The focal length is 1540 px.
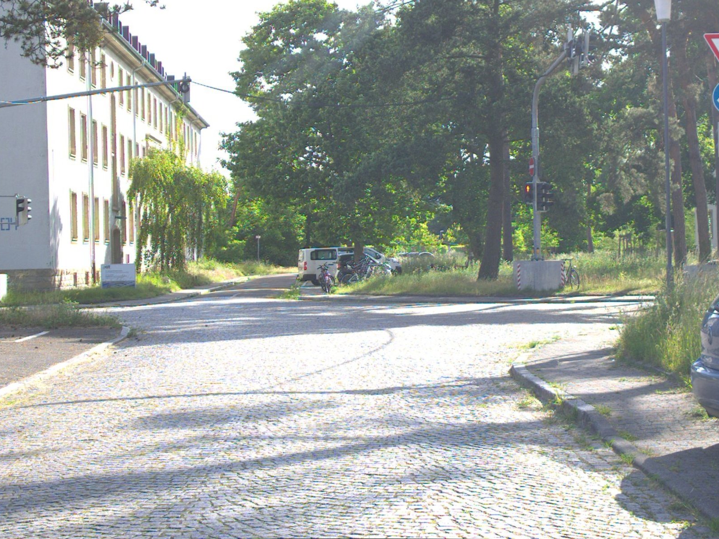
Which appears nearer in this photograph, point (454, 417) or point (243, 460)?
point (243, 460)

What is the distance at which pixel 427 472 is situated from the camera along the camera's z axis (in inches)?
422

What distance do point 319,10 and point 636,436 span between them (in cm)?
5612

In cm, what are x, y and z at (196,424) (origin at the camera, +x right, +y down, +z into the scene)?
(-148, 140, 1399)

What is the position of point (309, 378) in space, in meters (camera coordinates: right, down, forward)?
(-0.60, 1.31, 18.56)

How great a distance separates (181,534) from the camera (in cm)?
840

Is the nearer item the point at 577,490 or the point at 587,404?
the point at 577,490

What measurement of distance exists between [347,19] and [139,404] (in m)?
53.1

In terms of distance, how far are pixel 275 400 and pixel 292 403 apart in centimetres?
43

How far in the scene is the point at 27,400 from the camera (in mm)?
17768

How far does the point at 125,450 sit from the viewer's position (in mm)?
12178

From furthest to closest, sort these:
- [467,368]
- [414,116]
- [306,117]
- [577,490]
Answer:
[306,117] → [414,116] → [467,368] → [577,490]

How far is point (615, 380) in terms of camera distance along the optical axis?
17.1 meters

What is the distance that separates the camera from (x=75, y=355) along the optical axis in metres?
23.9

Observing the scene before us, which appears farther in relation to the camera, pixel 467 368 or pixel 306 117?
pixel 306 117

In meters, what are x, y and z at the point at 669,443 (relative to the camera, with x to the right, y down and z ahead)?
(2.50, 1.39, 12.44)

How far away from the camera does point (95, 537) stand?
8349mm

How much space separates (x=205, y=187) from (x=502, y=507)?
6900 cm

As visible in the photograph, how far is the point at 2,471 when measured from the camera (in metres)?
11.3

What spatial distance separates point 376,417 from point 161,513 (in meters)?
5.40

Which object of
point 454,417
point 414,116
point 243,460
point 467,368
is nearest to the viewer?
point 243,460

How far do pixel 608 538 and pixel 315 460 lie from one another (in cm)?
335

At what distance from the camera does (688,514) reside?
939cm
